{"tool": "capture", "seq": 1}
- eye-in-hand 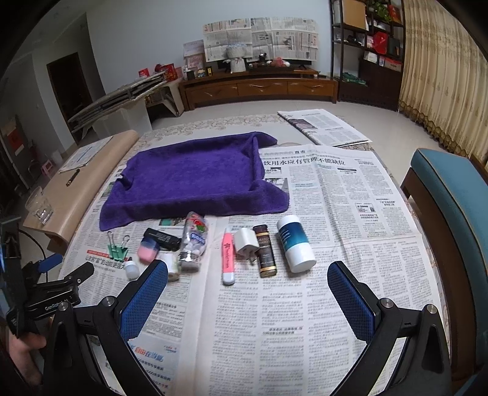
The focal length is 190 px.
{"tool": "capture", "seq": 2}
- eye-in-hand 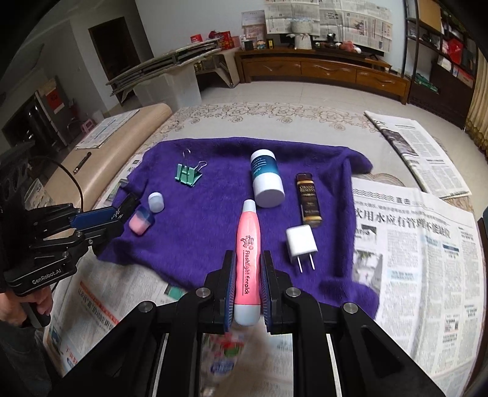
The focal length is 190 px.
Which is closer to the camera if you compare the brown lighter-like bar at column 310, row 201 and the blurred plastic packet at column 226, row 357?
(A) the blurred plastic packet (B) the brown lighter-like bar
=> A
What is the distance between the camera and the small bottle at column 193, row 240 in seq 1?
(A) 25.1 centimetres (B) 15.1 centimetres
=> A
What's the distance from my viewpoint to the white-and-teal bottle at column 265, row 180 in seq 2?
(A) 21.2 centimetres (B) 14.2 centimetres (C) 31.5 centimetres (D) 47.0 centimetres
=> A
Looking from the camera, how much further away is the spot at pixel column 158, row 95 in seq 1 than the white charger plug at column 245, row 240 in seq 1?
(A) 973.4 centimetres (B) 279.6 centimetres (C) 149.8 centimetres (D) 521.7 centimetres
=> C
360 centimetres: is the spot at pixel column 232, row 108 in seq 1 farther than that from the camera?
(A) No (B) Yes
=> A
